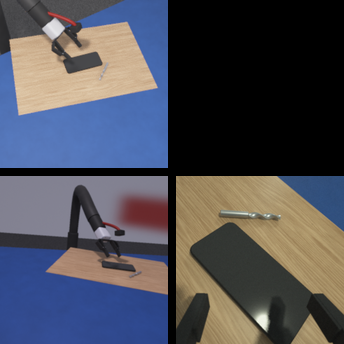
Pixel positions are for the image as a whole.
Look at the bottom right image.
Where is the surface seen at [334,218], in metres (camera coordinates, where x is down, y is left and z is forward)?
(-0.075, -0.131, 0.245)

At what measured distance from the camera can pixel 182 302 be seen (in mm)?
109

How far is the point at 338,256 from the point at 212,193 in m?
0.22

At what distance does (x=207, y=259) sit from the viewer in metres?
0.13

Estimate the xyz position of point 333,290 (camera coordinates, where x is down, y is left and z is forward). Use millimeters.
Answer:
(42, -94, 172)

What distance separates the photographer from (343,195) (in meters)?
0.29

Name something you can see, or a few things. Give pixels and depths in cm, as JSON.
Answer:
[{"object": "phone", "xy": [255, 282], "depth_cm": 13.5}]

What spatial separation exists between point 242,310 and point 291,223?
0.16m

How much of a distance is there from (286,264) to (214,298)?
10.4cm

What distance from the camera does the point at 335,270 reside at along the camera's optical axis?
18.8cm

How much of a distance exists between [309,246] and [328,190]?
6.57 inches

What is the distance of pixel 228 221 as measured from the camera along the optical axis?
0.567 feet

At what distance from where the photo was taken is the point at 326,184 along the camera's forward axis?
0.29 meters

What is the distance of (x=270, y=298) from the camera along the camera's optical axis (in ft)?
0.43

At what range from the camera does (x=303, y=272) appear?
171 mm
